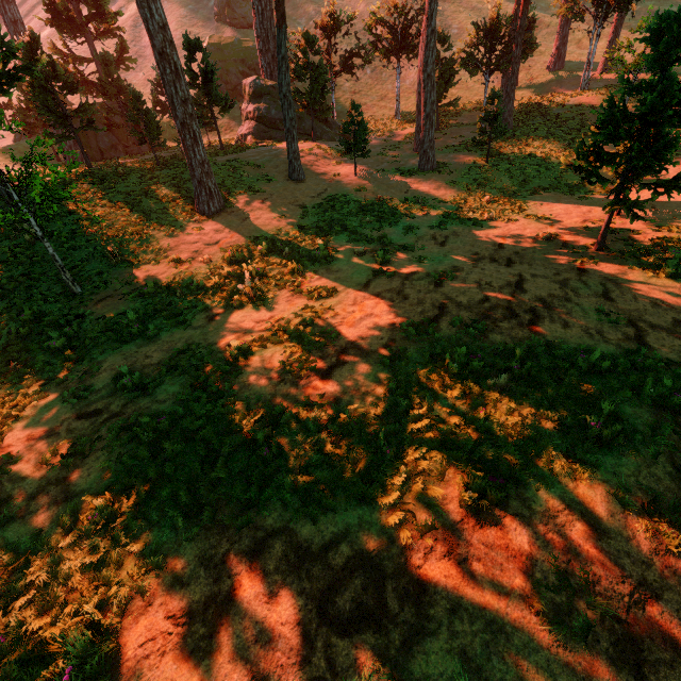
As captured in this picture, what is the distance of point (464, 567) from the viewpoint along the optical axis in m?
4.11

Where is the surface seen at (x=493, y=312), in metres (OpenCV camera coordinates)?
(3.73, -0.69, 8.32)

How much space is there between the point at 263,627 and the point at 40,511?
433 centimetres

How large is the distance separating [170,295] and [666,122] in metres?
14.7

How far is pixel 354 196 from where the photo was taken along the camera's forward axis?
17688 millimetres

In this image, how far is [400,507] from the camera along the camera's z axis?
4.72 m

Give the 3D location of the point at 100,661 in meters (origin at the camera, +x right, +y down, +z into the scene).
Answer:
(-2.63, 3.51, 3.73)

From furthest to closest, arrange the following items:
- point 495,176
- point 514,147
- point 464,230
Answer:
point 514,147 → point 495,176 → point 464,230

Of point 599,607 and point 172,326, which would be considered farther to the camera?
point 172,326

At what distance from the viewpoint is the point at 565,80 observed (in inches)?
1160

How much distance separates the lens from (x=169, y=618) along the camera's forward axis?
4102 mm

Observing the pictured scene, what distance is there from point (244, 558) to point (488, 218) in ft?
51.6

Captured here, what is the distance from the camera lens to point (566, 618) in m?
3.67

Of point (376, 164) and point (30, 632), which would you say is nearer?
point (30, 632)

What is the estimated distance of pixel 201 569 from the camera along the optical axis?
4.48 m

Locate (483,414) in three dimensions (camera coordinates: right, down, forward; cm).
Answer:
(237, 122, 563)

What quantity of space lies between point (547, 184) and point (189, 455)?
2190 centimetres

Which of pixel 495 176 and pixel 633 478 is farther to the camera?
pixel 495 176

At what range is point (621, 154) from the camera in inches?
396

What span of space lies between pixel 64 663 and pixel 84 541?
1.45m

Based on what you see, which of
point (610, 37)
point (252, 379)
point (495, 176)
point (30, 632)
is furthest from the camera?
point (610, 37)

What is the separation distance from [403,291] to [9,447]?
9661 mm

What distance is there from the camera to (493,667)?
11.3 feet
